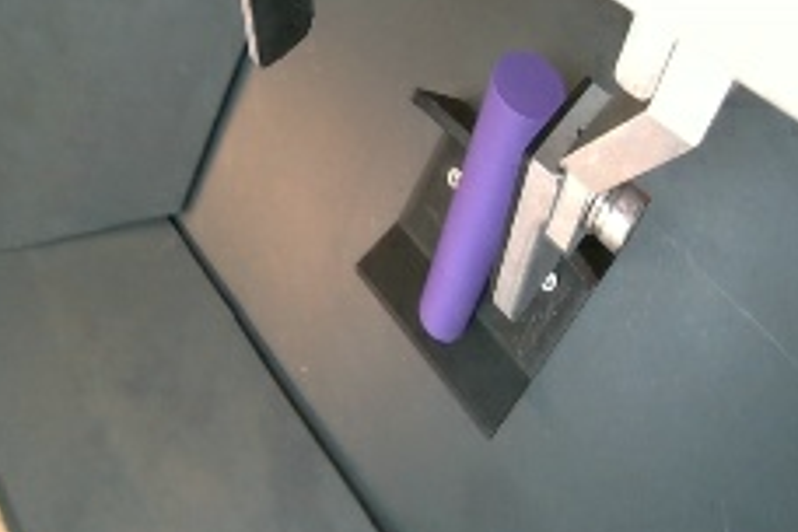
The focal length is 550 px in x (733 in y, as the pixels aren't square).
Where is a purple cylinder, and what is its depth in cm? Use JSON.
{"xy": [526, 92], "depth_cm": 23.2}
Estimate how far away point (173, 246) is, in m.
0.49
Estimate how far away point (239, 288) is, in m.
0.47
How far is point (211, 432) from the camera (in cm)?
43.4
